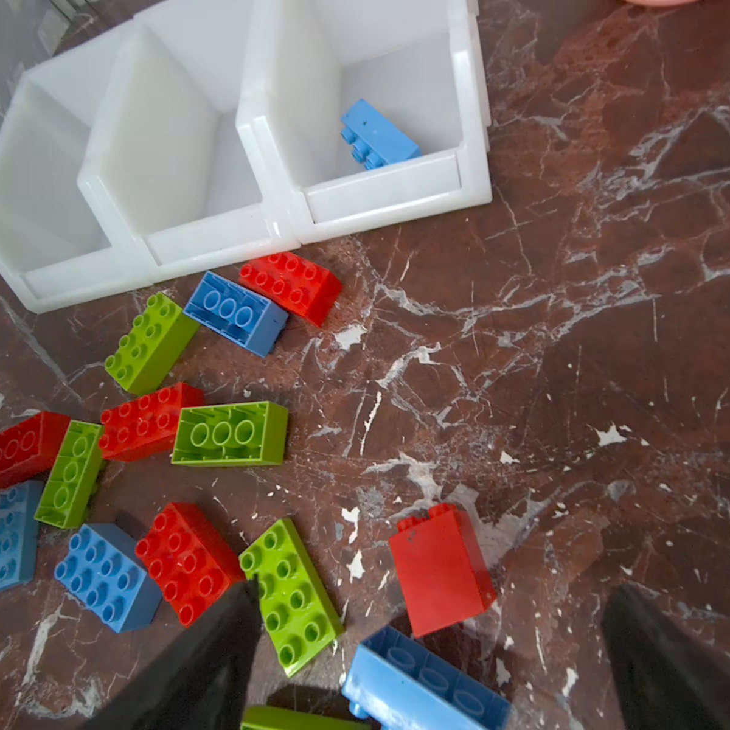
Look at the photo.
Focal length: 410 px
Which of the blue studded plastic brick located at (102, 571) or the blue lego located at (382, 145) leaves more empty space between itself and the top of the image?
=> the blue studded plastic brick
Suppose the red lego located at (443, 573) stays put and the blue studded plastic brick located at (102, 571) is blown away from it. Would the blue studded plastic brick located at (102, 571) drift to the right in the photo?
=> no
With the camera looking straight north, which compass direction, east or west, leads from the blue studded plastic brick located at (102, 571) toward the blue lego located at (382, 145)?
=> east
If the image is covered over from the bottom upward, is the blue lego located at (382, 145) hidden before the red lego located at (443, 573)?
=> no
